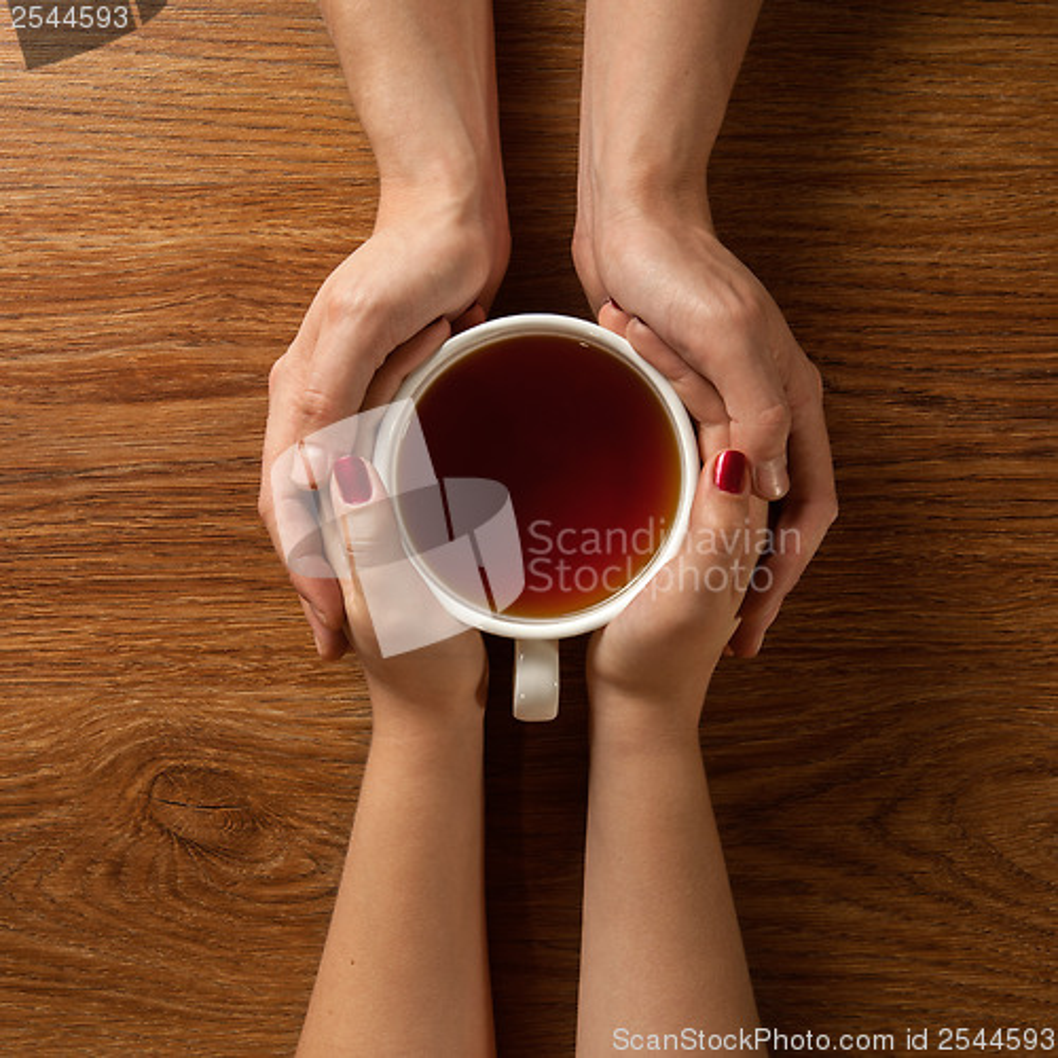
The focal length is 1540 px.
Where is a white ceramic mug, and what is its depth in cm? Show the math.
Pixel: (578, 623)
Edges: (532, 318), (553, 716)
Span in pixels = sqrt((553 - 532)^2 + (716 - 318)^2) = 399 px
True span: about 14.3 cm
Distance from the camera = focal length * true span / span in pixels = 1540 * 14.3 / 399 = 55.2 cm
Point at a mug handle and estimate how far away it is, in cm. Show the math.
Pixel: (536, 678)
Edges: (536, 640), (536, 718)
Span in pixels = 718 - 640 = 78 px
True span: about 2.8 cm
Distance from the camera = focal length * true span / span in pixels = 1540 * 2.8 / 78 = 55.3 cm
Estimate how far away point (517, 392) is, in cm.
58.2
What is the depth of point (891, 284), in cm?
61.8
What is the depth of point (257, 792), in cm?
61.9
